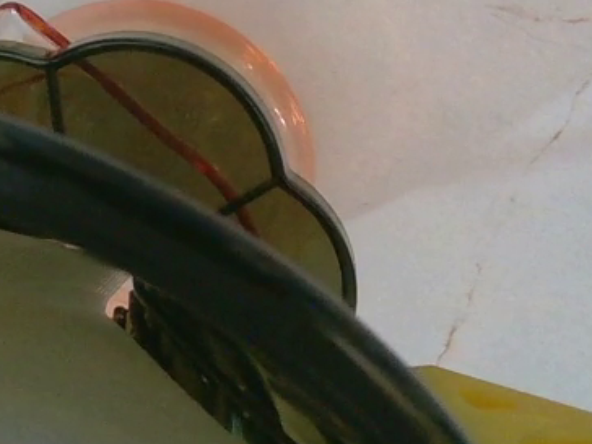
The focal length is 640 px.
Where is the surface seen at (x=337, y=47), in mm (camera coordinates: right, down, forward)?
(12, -52, 191)

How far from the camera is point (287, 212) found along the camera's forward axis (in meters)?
0.110

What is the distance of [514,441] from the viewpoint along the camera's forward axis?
7.4 centimetres

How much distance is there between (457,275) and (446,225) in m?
0.019

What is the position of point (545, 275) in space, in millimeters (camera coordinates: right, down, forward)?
(80, 17, 223)

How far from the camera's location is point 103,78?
10.0 centimetres

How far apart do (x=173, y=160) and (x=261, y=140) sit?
0.050 ft

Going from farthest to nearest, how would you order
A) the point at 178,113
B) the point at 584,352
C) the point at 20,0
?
the point at 584,352, the point at 20,0, the point at 178,113

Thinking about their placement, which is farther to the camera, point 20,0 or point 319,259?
point 20,0

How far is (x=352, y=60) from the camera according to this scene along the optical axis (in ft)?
0.632

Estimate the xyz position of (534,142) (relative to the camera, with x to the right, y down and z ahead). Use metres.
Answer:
(0.072, -0.025, 0.206)

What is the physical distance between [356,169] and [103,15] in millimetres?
92

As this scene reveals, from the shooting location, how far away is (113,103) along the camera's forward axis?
101 mm

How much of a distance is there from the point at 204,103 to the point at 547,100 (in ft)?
0.440

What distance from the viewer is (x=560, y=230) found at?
217 mm

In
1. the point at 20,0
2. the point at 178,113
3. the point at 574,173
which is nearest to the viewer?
the point at 178,113

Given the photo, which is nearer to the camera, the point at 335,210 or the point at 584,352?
the point at 335,210

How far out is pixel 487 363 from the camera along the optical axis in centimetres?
23.4

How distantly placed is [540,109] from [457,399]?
0.144m

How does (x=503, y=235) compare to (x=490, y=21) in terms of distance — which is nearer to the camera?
(x=490, y=21)

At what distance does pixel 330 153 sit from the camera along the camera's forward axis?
0.203m

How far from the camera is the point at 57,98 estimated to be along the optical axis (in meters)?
0.100

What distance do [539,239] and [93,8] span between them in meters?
0.158
